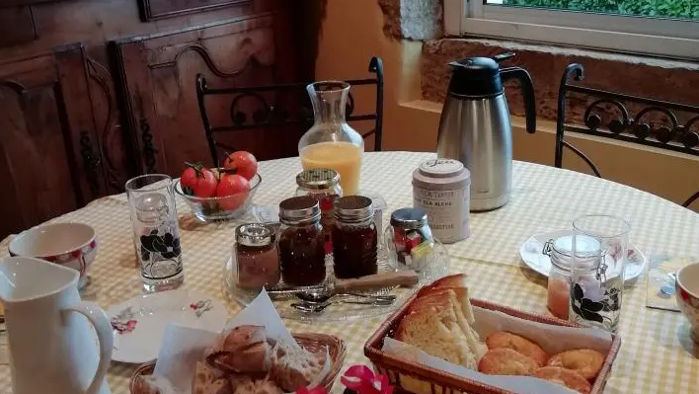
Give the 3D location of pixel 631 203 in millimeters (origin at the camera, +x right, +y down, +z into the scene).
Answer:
(520, 13, 1315)

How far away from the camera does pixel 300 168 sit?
1592 mm

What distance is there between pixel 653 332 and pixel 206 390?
58cm

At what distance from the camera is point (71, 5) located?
1.97m

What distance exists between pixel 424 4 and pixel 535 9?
1.20ft

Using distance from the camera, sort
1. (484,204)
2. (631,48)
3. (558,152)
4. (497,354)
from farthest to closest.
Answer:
(631,48)
(558,152)
(484,204)
(497,354)

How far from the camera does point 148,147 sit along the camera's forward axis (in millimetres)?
2245

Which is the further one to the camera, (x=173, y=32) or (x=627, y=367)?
(x=173, y=32)

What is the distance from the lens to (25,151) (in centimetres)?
198

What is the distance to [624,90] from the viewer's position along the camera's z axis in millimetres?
2023

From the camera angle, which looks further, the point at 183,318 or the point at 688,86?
the point at 688,86

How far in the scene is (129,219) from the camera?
138 centimetres

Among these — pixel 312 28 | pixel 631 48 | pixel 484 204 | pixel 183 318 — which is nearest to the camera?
pixel 183 318

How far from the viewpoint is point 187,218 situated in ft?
4.48

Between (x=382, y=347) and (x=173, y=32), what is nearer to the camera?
(x=382, y=347)

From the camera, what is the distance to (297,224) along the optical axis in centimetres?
104

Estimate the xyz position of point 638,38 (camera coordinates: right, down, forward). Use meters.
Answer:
(0.82, -0.45, 2.02)

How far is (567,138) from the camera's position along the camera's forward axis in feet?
6.74

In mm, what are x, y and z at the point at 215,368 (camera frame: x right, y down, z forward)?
(-147, 189, 794)

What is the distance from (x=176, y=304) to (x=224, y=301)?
7cm

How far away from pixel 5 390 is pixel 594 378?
702 mm

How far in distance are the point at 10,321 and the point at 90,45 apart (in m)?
1.43

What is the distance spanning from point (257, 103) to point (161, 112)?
41 centimetres
